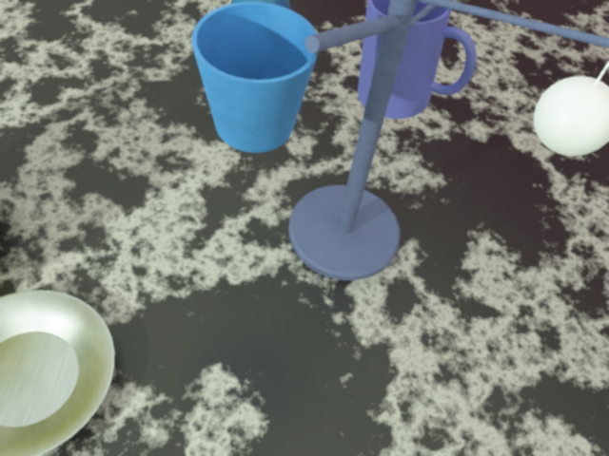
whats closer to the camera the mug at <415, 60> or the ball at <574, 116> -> The ball
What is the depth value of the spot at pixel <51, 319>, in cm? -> Roughly 59.4 cm
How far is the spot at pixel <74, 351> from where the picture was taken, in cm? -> Roughly 58.2 cm
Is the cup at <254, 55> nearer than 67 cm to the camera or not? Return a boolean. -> True
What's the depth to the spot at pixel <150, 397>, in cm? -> Roughly 56.8 cm
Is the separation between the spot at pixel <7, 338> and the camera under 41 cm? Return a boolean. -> False
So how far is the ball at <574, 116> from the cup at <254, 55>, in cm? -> Roughly 22.7 cm
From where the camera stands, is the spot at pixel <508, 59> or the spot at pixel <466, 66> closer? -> The spot at pixel <466, 66>
